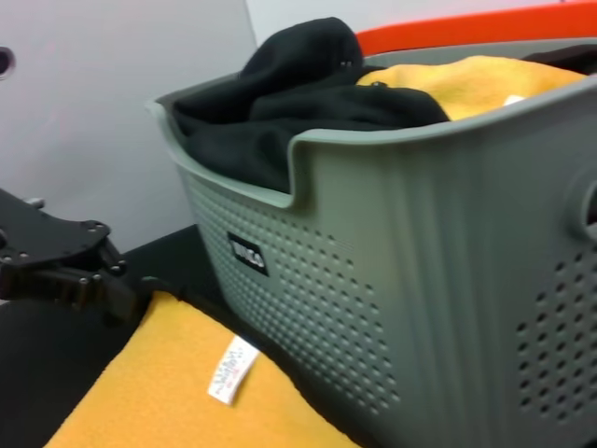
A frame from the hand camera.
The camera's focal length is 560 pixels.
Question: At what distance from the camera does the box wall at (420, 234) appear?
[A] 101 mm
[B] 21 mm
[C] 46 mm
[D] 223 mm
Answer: [D] 223 mm

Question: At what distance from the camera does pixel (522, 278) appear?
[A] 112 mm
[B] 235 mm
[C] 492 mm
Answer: [B] 235 mm

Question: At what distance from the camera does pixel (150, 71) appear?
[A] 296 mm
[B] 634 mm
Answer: [B] 634 mm

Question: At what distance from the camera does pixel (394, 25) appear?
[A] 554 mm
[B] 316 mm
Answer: [A] 554 mm

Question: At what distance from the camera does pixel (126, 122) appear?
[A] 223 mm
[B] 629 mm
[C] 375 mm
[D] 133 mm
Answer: [B] 629 mm

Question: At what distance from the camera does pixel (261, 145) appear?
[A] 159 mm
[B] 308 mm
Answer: [B] 308 mm

